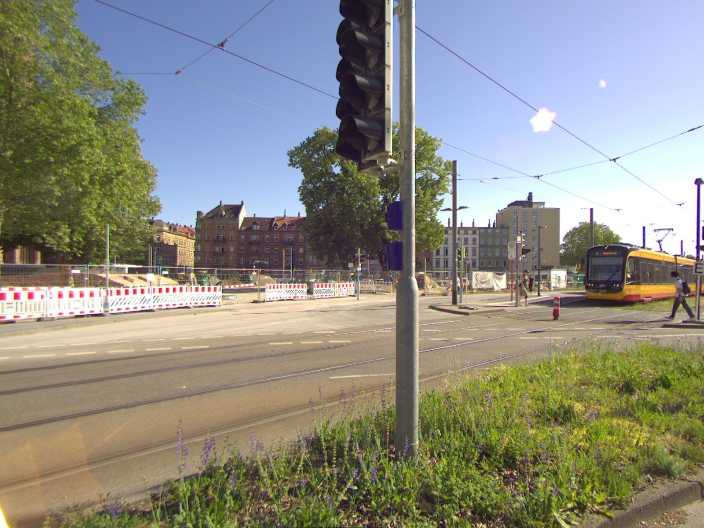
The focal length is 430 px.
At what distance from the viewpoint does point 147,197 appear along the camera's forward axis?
3993cm

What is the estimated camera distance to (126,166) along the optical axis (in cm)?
3117

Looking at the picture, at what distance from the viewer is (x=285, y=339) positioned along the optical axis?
970 cm

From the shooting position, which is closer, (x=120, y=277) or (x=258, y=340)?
(x=258, y=340)

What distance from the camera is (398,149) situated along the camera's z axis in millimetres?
3008

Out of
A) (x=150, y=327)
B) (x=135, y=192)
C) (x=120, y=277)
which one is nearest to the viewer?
(x=150, y=327)

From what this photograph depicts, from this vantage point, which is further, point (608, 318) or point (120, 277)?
point (120, 277)

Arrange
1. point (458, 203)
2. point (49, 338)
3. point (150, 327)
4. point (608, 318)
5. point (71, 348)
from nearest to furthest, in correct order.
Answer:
point (71, 348), point (49, 338), point (150, 327), point (608, 318), point (458, 203)

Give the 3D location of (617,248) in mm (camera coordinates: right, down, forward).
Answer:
(15171, -838, 25099)

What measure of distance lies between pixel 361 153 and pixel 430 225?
2126 inches

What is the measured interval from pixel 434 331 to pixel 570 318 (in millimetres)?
6680

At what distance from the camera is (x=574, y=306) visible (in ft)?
70.0

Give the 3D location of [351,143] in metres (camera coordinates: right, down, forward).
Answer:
(0.00, -0.79, 2.97)

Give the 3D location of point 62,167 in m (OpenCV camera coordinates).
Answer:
(-19.12, -6.09, 28.24)

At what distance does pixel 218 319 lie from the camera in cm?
1417

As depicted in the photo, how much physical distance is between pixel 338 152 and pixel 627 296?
27.0m

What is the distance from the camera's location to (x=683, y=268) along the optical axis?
576 inches

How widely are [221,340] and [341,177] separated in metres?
40.8

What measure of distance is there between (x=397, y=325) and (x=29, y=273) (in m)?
58.3

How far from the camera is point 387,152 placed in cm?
286

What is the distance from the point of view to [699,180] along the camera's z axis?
1494cm

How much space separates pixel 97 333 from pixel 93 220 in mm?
25221

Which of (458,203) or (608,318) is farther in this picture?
(458,203)
